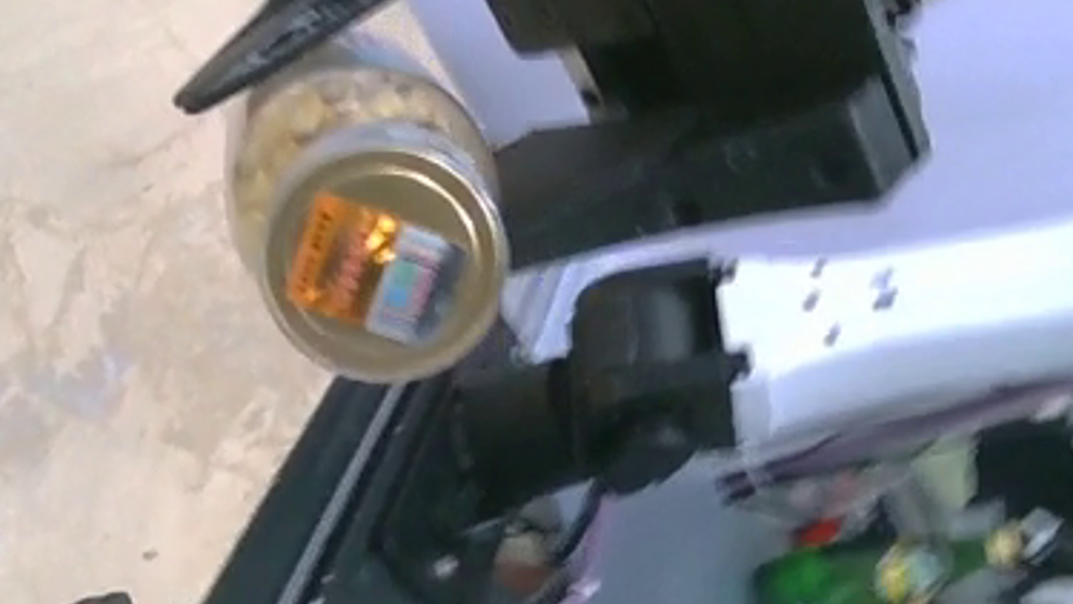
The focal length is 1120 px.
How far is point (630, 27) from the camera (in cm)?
23.8
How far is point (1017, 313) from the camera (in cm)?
44.2
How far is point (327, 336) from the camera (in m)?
0.182
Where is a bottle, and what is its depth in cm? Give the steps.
Position in the image: (862, 582)
Edge pixels: (757, 597), (1023, 557)
Size in pixels = sqrt((1023 - 757)^2 + (597 - 557)^2) = 269 px
True size ≈ 19.3 cm
Distance from the camera = focal length * true size / size in pixels = 1120 * 19.3 / 269 = 80.4 cm
